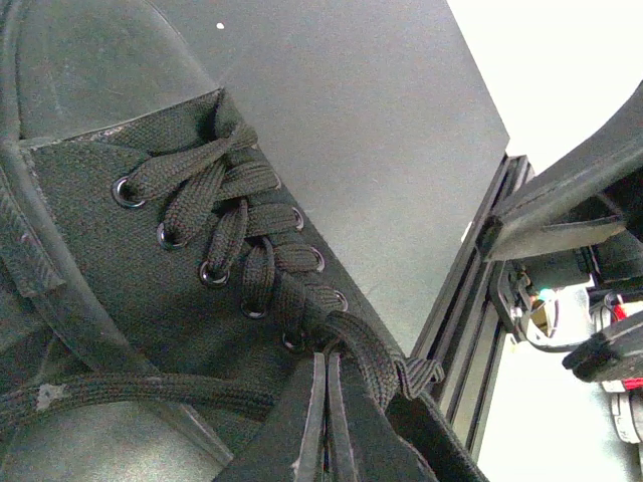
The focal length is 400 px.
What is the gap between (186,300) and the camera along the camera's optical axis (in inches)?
4.54

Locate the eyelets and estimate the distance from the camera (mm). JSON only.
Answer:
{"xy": [127, 192], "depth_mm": 108}

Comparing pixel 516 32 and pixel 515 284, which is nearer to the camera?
pixel 515 284

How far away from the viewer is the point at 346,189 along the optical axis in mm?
254

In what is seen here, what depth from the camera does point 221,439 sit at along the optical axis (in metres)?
0.117

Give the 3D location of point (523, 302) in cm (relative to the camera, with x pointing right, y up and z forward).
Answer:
(20.9, -6.1, 40.6)

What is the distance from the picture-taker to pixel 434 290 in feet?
1.002

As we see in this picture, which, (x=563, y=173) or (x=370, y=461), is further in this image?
(x=563, y=173)

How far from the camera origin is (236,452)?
4.65 inches

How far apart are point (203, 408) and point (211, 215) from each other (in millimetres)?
56

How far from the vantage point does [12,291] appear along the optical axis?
0.114 m

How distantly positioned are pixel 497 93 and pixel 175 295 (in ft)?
2.205

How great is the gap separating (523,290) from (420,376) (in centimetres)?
36.2

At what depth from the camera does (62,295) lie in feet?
0.342

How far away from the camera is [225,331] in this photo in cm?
11.9

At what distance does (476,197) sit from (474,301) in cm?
14.0

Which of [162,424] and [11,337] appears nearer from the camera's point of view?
[11,337]

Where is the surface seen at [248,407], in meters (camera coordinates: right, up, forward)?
(-0.019, -0.042, 0.101)
